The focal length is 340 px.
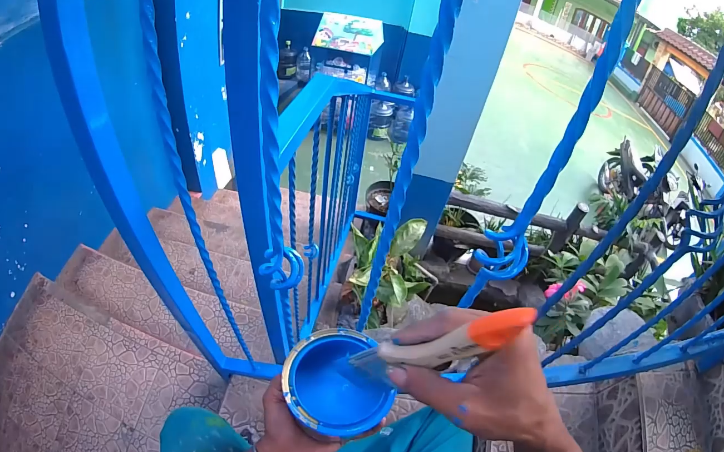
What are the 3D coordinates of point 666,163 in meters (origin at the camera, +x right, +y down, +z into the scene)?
(0.258, -0.052, 0.200)

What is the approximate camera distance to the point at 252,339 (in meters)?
1.304

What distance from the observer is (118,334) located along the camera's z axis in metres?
1.035

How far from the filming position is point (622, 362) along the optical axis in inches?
19.75

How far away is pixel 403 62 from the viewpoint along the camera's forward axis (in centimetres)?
437.0

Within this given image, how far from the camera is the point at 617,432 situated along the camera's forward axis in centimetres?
50.6

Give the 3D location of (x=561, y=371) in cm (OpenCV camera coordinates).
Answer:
(39.1, 28.8, 54.4)

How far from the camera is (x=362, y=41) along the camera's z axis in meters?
3.288

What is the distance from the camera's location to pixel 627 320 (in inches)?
28.08

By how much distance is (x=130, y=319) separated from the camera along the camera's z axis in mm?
1261

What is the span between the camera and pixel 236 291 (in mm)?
1582
